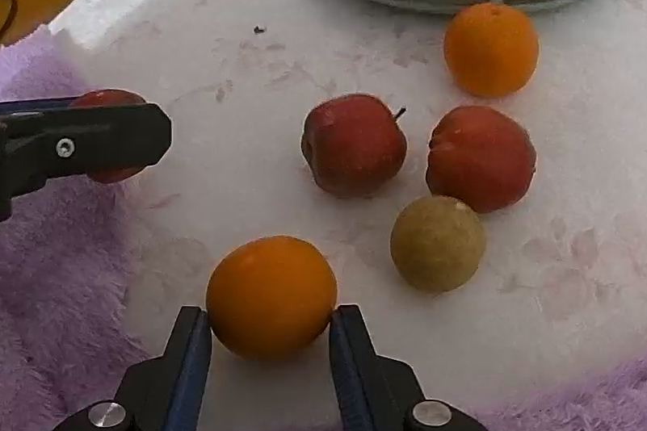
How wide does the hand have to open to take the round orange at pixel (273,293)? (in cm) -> 3.1
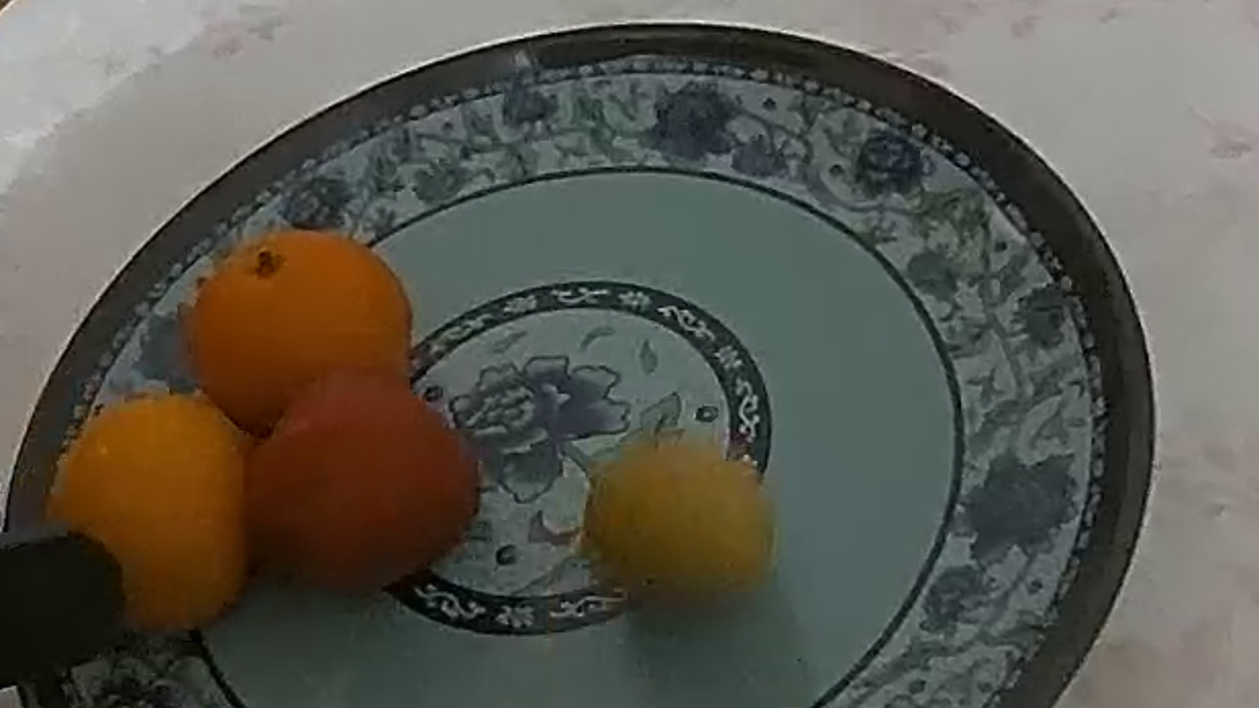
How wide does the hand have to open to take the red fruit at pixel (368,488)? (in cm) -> 2.9
